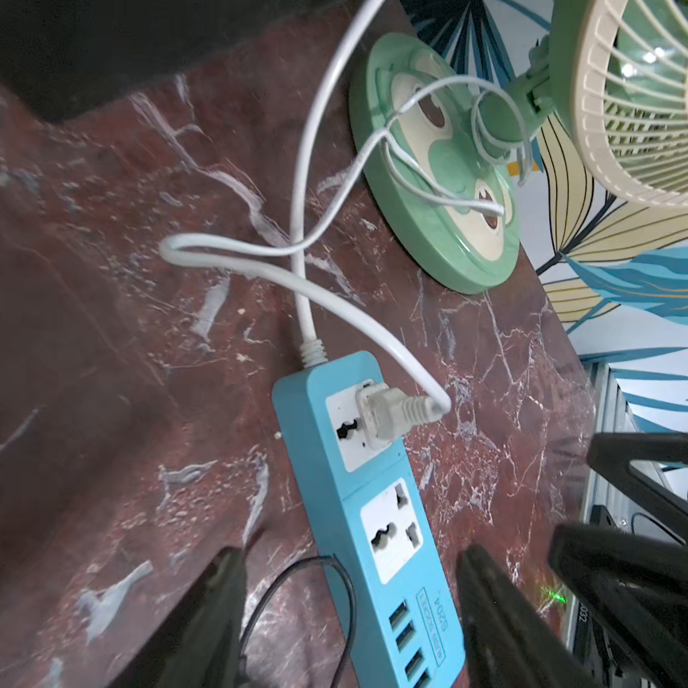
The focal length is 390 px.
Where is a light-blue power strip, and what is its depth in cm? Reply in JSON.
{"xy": [357, 483], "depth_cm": 17.7}
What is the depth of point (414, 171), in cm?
28.0
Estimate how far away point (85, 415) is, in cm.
14.2
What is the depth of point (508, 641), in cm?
6.7
